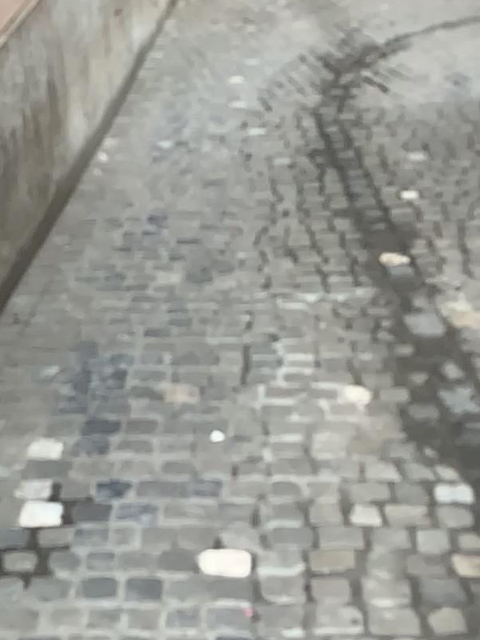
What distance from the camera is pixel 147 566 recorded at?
280 cm

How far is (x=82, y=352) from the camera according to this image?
12.8ft

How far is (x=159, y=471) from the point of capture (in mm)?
3200

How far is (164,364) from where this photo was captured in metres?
3.81

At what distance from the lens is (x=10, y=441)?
335 centimetres

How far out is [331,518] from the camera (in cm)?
298

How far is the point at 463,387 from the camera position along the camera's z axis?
362 cm

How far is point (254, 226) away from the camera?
192 inches
